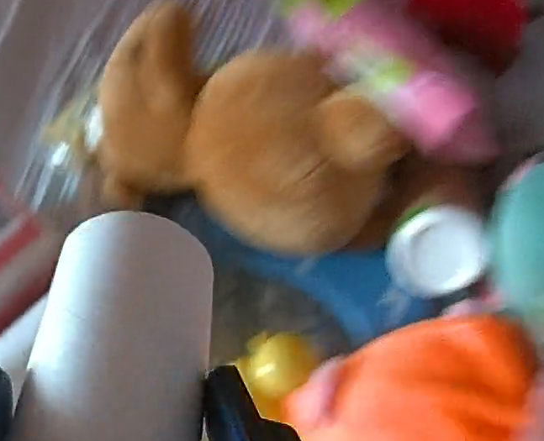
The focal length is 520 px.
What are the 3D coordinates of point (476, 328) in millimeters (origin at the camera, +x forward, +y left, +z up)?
(206, -89, -43)

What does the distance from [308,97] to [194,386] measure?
0.524 ft

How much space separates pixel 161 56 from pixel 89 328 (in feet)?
0.650

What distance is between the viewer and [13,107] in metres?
0.402

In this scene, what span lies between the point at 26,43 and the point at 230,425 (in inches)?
18.72

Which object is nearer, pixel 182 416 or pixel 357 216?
pixel 182 416

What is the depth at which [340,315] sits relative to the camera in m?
0.308

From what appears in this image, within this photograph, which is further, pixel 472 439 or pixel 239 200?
pixel 239 200

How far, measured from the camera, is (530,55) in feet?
1.432

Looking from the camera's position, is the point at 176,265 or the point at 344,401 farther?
the point at 344,401

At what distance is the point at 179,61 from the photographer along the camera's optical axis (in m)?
0.269

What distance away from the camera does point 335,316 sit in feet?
1.015

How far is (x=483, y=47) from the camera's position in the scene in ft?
1.282

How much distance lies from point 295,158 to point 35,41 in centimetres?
34.7

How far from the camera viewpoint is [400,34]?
0.210 m

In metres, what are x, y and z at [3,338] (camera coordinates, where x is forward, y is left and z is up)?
(0.249, 0.143, -0.066)

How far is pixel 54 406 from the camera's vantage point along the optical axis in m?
0.093
